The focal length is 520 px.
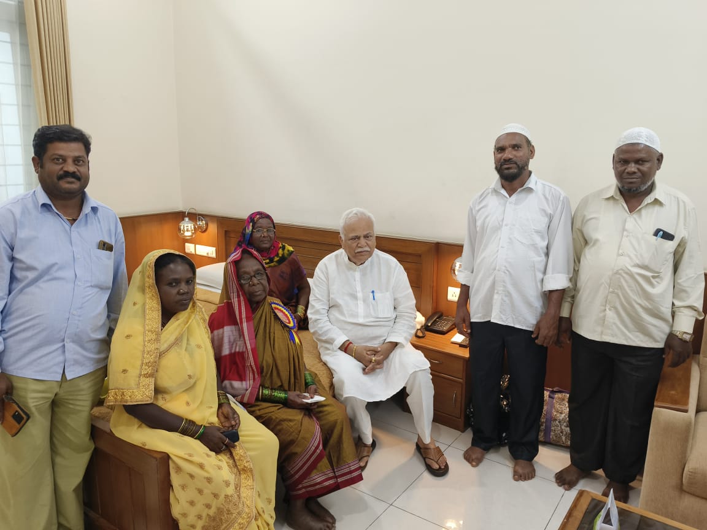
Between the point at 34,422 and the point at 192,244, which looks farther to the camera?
the point at 192,244

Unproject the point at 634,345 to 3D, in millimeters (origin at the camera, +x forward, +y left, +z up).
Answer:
(2223, -1200, -345)

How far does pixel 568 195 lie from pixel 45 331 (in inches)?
102

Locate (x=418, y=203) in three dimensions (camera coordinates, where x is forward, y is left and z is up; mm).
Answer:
(3406, -424, 404)

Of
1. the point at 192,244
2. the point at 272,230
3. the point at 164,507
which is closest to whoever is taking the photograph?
the point at 164,507

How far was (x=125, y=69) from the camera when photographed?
13.6 feet

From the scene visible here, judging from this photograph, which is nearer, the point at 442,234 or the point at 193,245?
the point at 442,234

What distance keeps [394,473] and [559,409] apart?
96 cm

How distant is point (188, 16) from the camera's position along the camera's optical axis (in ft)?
14.3

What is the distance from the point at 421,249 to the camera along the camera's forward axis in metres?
3.34

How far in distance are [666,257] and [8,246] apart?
2499 millimetres

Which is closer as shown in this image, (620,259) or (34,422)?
(34,422)

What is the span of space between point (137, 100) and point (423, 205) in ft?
8.50

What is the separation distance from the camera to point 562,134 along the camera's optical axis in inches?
112

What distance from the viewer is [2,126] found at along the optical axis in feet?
11.5

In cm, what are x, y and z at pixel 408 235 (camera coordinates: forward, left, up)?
(348, -37, 20)

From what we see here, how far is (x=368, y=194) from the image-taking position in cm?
362

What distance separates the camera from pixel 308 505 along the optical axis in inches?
88.5

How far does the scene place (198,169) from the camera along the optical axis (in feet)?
15.0

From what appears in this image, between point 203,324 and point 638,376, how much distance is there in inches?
72.8

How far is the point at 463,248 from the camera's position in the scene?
9.48ft

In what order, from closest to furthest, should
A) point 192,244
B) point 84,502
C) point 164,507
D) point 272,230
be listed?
point 164,507
point 84,502
point 272,230
point 192,244

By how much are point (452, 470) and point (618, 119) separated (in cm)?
199
